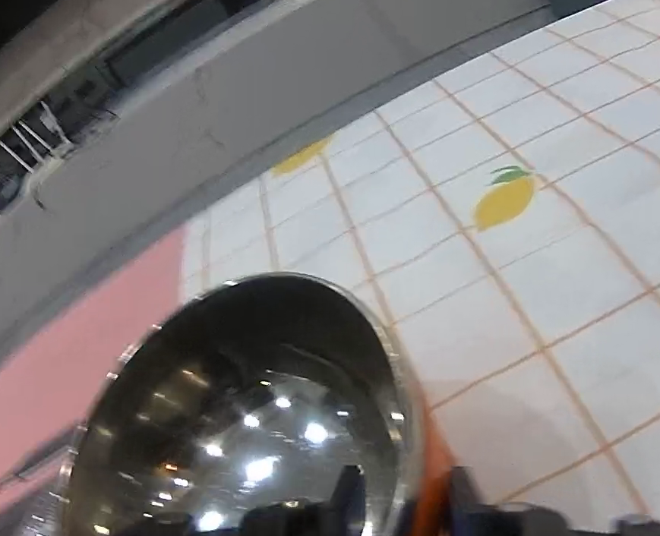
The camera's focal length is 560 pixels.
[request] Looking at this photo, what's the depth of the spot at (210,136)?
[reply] From the viewpoint of this photo, the spot at (210,136) is 147.5 centimeters away.
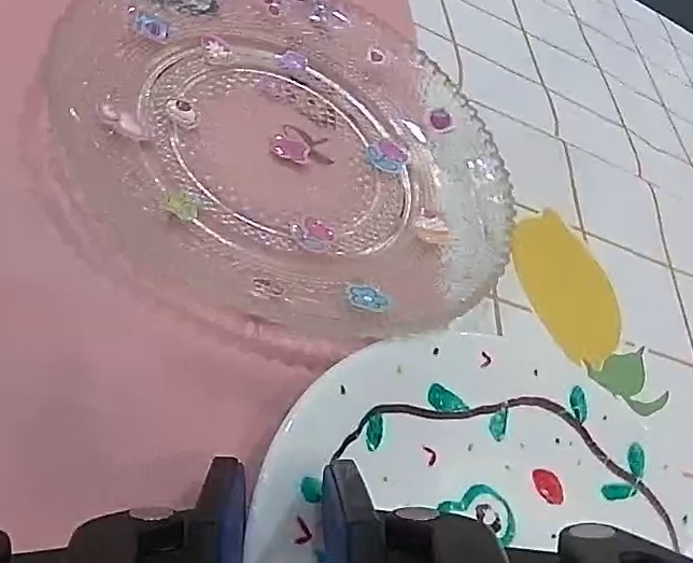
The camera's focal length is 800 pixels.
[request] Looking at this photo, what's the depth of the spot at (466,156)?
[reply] From the viewpoint of this photo, the spot at (466,156) is 27.1 centimeters away.
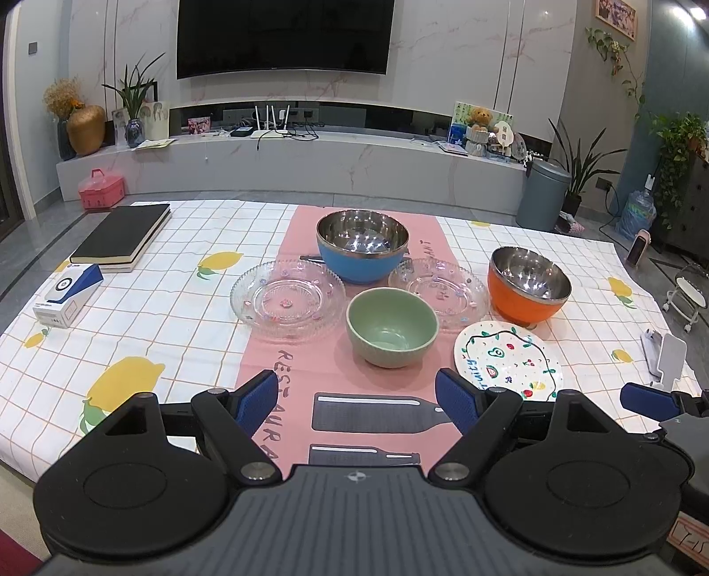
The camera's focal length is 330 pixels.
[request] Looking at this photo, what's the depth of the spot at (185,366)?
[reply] From the viewpoint of this photo, the spot at (185,366) is 31.6 centimeters away.
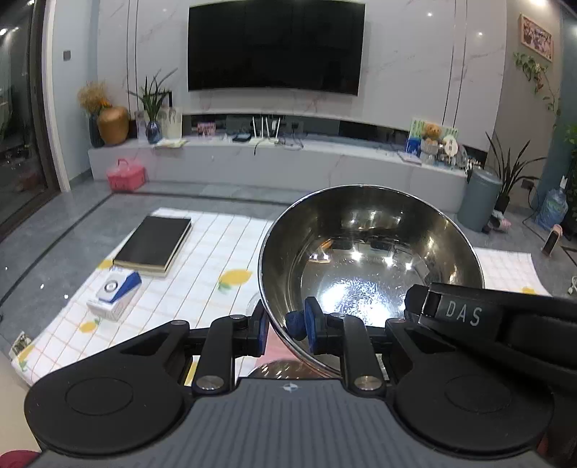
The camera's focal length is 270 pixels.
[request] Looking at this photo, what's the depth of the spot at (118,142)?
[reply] From the viewpoint of this photo, the spot at (118,142) is 182.6 centimeters away.
